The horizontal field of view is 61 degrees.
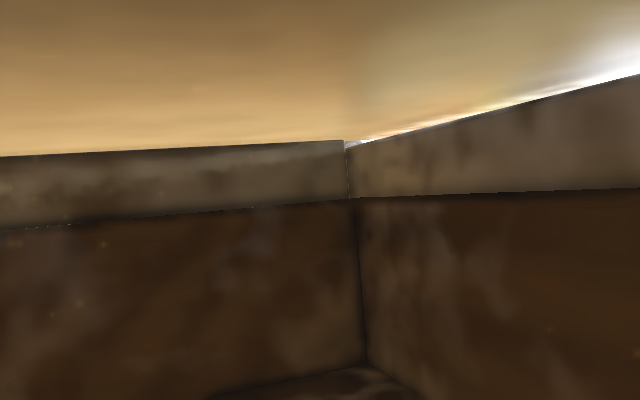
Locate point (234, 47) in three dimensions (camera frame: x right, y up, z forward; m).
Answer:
(-0.016, 0.029, 0.103)

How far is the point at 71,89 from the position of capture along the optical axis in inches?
5.03

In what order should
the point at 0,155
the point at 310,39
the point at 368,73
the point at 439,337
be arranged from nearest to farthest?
the point at 310,39, the point at 368,73, the point at 439,337, the point at 0,155

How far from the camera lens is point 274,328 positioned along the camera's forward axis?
0.28 m

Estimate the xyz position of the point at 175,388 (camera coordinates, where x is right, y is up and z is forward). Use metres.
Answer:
(-0.070, -0.092, 0.264)

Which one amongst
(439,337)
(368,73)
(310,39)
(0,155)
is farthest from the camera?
(0,155)

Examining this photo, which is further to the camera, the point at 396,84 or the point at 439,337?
the point at 439,337

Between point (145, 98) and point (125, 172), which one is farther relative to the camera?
point (125, 172)

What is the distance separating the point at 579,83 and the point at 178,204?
0.647 feet

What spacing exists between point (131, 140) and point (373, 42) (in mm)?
161

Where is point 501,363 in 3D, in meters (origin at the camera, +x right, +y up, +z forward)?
(0.065, -0.058, 0.194)

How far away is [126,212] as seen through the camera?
27.8cm

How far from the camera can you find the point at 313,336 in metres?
0.29

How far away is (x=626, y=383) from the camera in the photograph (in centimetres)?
14.6

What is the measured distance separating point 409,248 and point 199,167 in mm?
121

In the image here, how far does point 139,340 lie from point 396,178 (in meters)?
0.15

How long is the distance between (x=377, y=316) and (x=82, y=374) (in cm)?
14.5

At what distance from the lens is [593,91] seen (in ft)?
0.52

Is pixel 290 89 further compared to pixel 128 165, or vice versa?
pixel 128 165

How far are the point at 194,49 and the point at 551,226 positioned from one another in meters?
0.12

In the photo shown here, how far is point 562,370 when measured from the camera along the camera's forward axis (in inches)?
6.57

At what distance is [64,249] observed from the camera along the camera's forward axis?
0.25 m

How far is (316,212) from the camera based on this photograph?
0.956 feet
